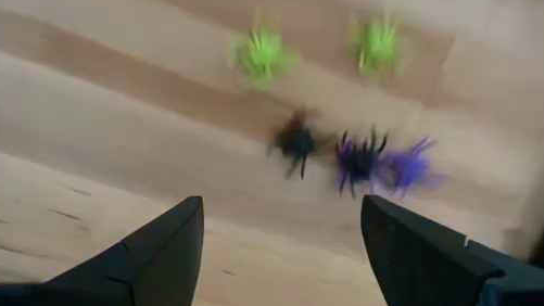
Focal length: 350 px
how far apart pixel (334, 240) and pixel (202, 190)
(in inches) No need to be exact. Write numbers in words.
three inches
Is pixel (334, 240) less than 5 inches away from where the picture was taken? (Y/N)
N
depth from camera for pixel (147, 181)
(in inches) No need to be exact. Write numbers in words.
seven inches
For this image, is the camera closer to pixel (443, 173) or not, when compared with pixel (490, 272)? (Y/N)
N
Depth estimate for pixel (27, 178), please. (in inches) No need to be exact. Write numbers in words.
six inches
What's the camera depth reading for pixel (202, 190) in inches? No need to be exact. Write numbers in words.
seven inches
